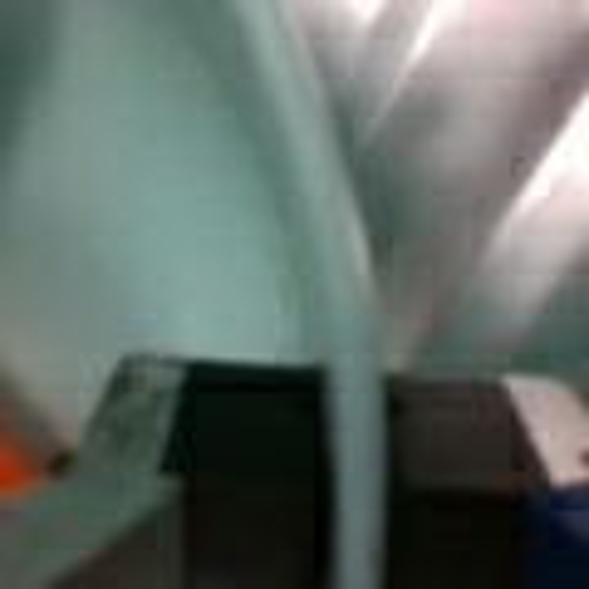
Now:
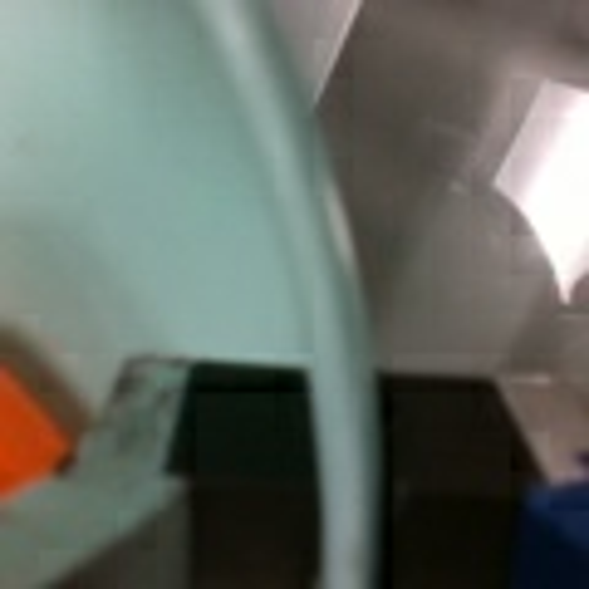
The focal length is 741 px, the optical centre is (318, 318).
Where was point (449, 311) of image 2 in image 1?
out of view
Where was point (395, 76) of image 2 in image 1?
out of view
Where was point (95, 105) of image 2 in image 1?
out of view
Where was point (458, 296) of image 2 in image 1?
out of view
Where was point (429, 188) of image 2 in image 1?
out of view
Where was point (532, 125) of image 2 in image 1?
out of view
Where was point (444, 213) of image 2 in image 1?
out of view
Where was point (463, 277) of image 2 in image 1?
out of view
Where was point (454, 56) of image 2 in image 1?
out of view
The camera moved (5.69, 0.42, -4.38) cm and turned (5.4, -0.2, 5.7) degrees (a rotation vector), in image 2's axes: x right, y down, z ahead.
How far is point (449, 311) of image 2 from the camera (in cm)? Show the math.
In image 1: out of view, so can't triangulate
Depth by eye ~ 19.0 cm
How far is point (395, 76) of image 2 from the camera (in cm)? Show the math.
In image 1: out of view, so can't triangulate
Depth by eye ~ 18.3 cm
